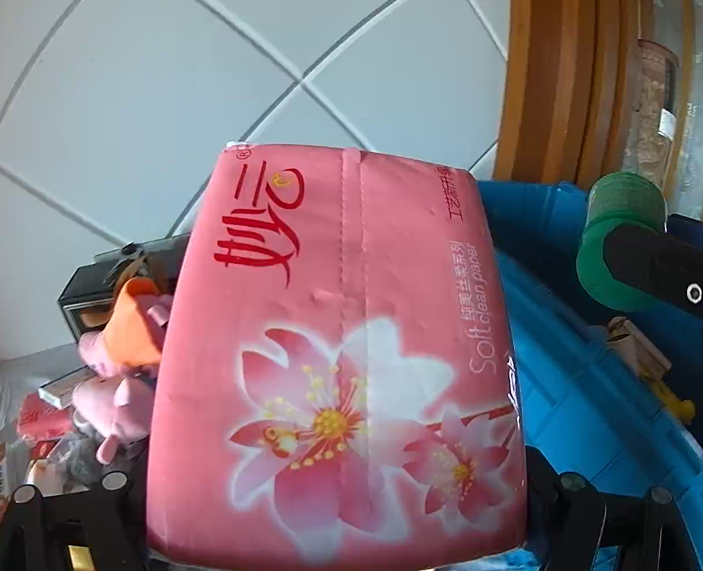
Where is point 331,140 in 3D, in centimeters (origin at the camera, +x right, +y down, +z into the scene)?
(-3.5, -26.8, 61.4)

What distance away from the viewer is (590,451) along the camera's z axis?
0.166m

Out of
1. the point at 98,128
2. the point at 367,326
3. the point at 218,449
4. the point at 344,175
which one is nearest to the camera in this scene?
the point at 218,449

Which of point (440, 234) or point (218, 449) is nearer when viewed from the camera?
point (218, 449)

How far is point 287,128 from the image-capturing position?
0.568 m

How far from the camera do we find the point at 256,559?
0.056m

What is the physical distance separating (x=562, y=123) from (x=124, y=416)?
0.944 m

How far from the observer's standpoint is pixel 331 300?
90mm

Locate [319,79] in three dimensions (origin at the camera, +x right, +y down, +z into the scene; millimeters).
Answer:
(-52, -361, 540)

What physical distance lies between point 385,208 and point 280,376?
6.0cm

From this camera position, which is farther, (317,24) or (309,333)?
(317,24)

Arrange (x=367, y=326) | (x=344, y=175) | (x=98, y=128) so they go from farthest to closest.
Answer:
1. (x=98, y=128)
2. (x=344, y=175)
3. (x=367, y=326)

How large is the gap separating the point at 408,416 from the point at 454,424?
1.2 centimetres

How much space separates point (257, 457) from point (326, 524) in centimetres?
2.1

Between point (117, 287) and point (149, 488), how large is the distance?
1.443 ft

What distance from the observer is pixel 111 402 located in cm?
31.4

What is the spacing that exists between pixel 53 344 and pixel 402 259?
0.809 meters

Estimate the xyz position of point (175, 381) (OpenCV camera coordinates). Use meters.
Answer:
(-0.041, 0.022, 0.073)

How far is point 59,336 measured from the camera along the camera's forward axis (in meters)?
0.553

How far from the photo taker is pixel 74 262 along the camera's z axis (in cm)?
50.7

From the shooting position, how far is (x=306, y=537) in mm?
60

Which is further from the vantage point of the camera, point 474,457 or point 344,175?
point 344,175

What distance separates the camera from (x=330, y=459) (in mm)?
70
